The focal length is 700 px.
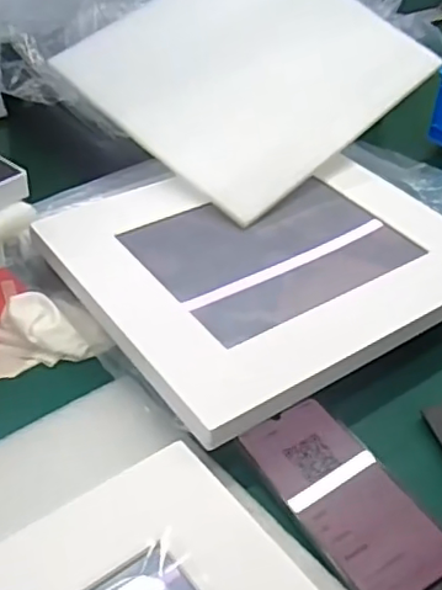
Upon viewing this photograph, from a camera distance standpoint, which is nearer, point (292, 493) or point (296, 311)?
point (292, 493)

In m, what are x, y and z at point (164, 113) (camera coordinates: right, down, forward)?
(-0.051, -0.162, 0.621)

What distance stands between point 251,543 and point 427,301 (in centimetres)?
22.7

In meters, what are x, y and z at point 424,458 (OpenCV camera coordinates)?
(0.132, 0.106, 0.456)

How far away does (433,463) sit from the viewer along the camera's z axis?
1.484ft

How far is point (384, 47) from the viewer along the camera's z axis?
2.214 feet

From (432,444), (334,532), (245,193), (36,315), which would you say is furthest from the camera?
(245,193)

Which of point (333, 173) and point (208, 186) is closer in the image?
point (208, 186)

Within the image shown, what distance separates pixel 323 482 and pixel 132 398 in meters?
0.14

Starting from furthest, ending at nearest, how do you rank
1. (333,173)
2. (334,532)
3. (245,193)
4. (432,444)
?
(333,173) → (245,193) → (432,444) → (334,532)

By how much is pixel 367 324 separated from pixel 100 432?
0.19m

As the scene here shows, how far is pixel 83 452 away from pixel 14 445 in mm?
45

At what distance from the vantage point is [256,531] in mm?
384

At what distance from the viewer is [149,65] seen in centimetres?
63.1

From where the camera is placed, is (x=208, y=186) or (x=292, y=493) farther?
(x=208, y=186)

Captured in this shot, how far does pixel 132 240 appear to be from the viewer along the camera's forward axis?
54.9 cm

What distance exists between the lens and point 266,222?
0.58 metres

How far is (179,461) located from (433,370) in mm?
214

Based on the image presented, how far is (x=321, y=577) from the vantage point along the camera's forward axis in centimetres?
38.5

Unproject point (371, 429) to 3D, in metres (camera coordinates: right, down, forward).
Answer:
(0.101, 0.090, 0.471)

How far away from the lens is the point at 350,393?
49.1 centimetres

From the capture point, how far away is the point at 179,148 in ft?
1.98

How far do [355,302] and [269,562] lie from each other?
20.1cm
